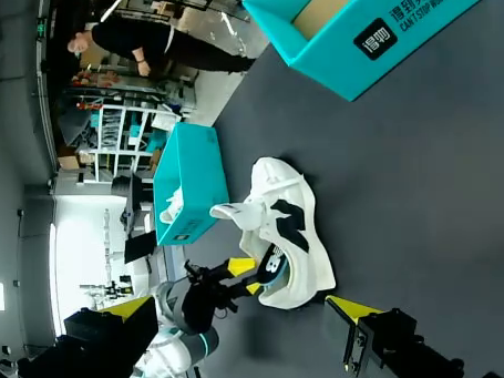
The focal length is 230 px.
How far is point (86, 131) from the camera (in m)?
2.963
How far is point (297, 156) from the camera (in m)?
0.436
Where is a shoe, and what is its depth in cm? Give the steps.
Pixel: (274, 218)
Opposite edges: (245, 252), (314, 213)
Size in pixels = sqrt((314 - 245)^2 + (252 - 213)^2) = 79 px
True size ≈ 13.8 cm
Depth = focal length * true size / size in pixels = 230 * 13.8 / 79 = 40.2 cm
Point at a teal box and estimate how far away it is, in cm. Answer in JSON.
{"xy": [191, 163], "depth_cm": 64.0}
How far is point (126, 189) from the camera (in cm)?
433.0
